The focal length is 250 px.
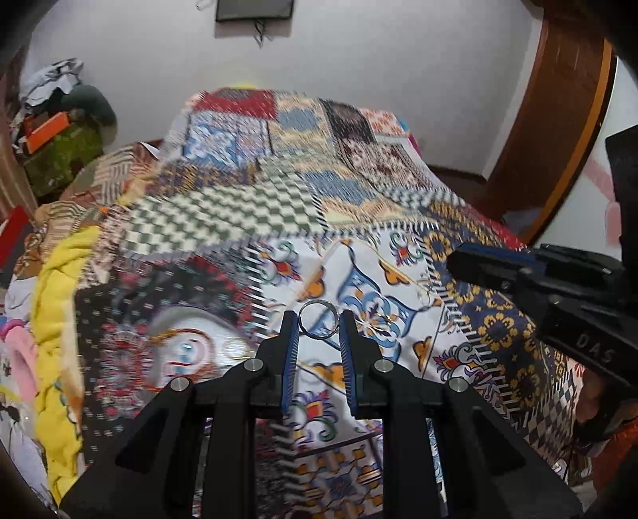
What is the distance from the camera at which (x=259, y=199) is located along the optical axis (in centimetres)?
29.1

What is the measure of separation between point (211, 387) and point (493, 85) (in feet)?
7.504

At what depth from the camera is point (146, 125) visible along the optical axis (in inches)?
42.12

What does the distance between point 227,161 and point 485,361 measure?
0.563m

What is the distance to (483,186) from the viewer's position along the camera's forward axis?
6.235 ft

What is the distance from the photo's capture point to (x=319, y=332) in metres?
0.213

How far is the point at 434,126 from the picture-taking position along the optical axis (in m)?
1.503

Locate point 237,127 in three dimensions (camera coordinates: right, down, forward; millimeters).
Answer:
(-209, -328, 535)

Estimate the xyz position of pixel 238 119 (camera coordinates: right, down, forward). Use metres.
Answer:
(-0.213, -0.358, 0.543)

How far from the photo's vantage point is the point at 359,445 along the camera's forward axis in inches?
5.74

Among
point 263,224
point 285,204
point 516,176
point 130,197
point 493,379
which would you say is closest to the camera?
point 493,379

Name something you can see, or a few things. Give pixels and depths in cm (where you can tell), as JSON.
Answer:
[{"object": "silver ring", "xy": [318, 325]}, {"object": "patchwork bedspread", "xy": [359, 208], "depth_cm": 32.0}]

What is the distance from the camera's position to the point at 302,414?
6.27 inches

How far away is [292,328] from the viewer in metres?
0.106

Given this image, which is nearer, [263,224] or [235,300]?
[235,300]

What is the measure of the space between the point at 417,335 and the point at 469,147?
2140 mm

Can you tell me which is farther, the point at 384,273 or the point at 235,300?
the point at 384,273

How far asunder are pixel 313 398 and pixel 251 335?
7.5cm
